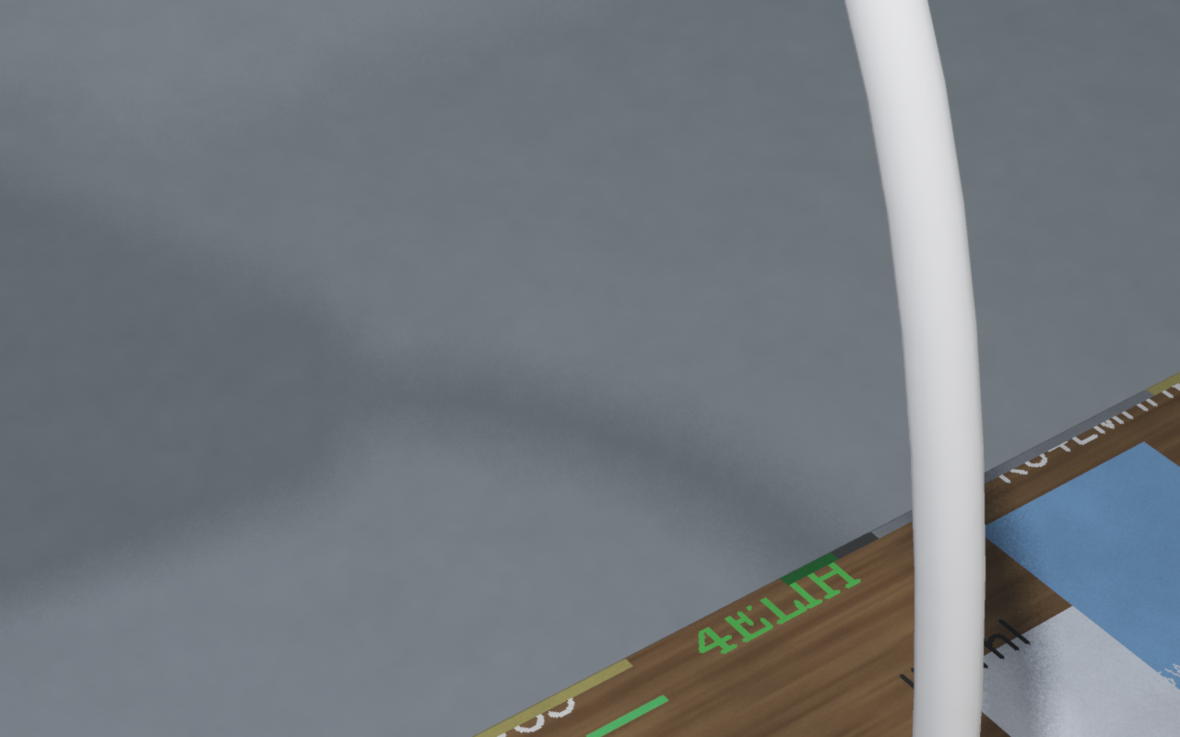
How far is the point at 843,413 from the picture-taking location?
5.525ft

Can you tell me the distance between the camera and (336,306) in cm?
177.8

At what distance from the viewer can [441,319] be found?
5.795ft

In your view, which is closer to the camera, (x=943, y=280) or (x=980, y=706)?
(x=943, y=280)

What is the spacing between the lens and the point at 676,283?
180.5 centimetres

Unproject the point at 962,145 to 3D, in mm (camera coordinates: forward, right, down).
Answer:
(1963, 308, -185)

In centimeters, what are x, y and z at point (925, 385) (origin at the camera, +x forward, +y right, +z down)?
(39.4, 5.6, 0.3)

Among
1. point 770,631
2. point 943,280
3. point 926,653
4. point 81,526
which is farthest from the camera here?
point 81,526

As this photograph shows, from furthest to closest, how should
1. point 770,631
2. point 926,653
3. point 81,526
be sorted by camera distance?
point 81,526
point 770,631
point 926,653

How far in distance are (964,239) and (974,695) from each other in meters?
0.096

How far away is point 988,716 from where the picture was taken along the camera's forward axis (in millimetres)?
619

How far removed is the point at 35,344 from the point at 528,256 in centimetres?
37.6

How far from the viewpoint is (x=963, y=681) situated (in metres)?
0.430

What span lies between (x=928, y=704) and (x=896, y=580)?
8.86 inches

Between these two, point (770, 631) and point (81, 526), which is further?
point (81, 526)

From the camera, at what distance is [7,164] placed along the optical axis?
6.315ft

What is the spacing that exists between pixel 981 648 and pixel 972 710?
14 millimetres

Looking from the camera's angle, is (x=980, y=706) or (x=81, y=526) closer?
(x=980, y=706)

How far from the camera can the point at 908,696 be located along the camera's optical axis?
2.048 feet

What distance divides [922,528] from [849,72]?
1.673 meters

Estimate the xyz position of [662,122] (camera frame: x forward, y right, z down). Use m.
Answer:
(1.986, 0.060, -0.206)

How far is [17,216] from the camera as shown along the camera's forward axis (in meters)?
1.867

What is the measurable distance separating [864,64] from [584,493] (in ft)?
4.116
